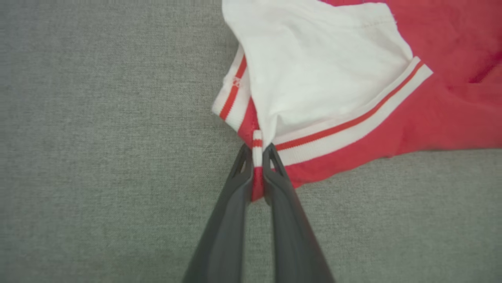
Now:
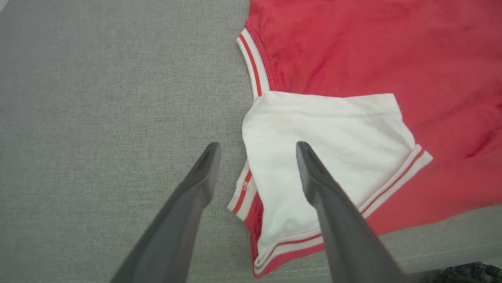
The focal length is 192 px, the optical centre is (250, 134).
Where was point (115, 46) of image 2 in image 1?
[57, 62]
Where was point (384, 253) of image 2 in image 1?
on the gripper
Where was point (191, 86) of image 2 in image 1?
[165, 131]
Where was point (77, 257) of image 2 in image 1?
out of view
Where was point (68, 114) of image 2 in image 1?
out of view
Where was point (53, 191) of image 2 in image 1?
out of view
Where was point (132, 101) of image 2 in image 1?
[79, 151]
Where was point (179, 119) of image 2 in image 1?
[146, 181]
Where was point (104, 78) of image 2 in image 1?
[40, 113]
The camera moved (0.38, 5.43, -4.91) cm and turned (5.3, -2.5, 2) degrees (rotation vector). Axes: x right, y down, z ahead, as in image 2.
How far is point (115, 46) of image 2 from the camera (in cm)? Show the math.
In image 1: (57, 62)
Lens distortion: too large to triangulate
Depth ≈ 18.5 cm
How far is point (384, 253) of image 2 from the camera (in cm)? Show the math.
In image 1: it moves with the camera, so can't triangulate
Depth ≈ 5.4 cm
